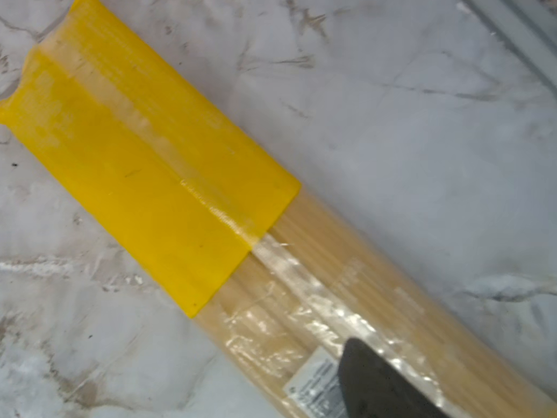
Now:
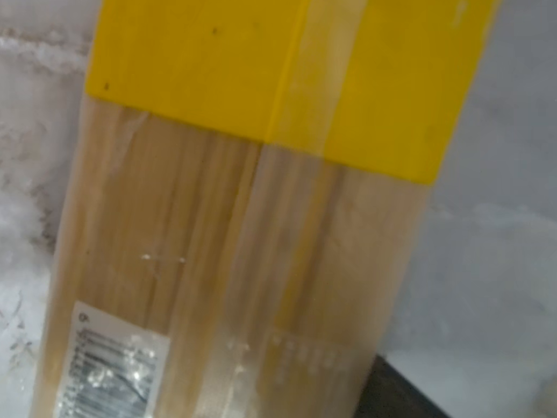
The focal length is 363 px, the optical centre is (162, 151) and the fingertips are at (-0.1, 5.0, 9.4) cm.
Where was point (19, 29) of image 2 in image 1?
[22, 259]
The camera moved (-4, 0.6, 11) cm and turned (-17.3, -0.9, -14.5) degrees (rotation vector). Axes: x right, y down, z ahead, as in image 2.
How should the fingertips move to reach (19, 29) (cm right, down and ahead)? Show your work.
Same point in image 1: (22, 259)
Lens distortion: small, but non-square pixels can throw off triangulation
Depth by eye ≈ 10.8 cm
Right of the camera ≈ -4.3 cm
Down from the camera ≈ -3.4 cm
Offset = (right, down, depth) − fingertips = (-4.3, -3.4, 10.8) − (-0.1, 5.0, 9.4) = (-4.2, -8.4, 1.4) cm
Would closing now pinch that exact spot? no
